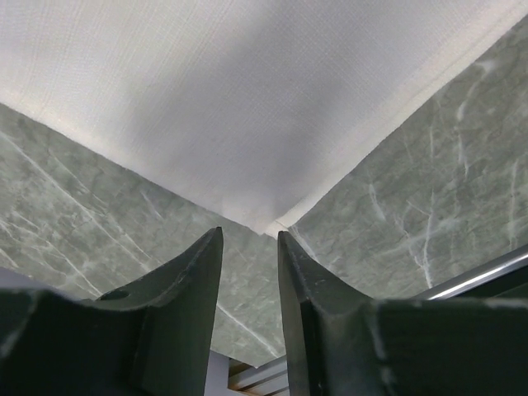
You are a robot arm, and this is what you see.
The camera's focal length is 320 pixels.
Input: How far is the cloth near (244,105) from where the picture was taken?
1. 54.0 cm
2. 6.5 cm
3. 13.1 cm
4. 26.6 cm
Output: 3.
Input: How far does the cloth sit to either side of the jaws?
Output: left by 0.2 cm
